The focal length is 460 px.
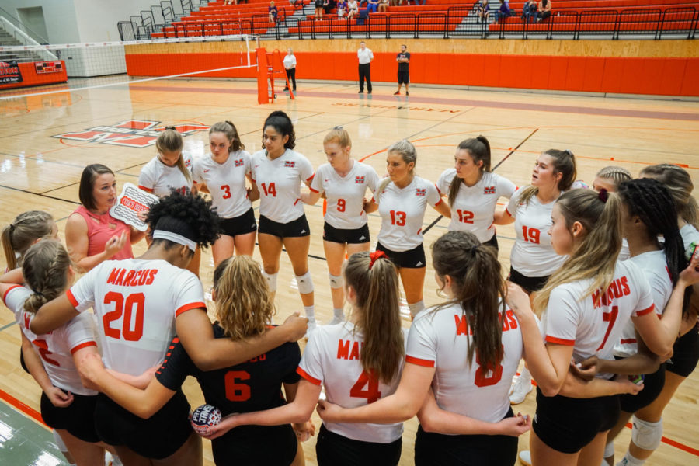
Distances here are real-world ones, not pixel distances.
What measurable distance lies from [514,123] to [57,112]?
641 inches

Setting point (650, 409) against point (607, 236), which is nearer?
point (607, 236)

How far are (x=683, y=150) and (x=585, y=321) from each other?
10871 mm

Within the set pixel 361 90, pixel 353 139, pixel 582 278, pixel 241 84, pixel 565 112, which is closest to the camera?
pixel 582 278

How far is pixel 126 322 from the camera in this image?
2.14 meters

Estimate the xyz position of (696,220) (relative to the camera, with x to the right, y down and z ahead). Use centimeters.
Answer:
(202, -7, 270)

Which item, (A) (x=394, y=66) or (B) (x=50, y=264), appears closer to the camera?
(B) (x=50, y=264)

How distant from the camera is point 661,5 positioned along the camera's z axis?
686 inches

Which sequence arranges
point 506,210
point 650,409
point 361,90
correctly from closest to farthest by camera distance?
point 650,409 < point 506,210 < point 361,90

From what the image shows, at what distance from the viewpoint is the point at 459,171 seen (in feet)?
13.1

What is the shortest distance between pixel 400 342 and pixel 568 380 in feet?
2.65

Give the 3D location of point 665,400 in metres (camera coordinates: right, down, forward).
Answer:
(1.89, 1.00, 2.76)

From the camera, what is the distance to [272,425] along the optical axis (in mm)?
2104

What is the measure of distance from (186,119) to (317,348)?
587 inches

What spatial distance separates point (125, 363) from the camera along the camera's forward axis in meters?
2.19

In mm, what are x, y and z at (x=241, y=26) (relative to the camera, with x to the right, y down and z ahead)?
(-5903, -11277, 25203)

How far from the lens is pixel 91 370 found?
214 cm

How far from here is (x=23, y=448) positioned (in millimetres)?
3221

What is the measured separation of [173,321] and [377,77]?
21.8m

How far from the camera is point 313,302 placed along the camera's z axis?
469 centimetres

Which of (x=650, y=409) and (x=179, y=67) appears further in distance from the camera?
(x=179, y=67)

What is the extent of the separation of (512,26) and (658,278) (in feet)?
65.3

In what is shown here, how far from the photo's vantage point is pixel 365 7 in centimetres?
2377
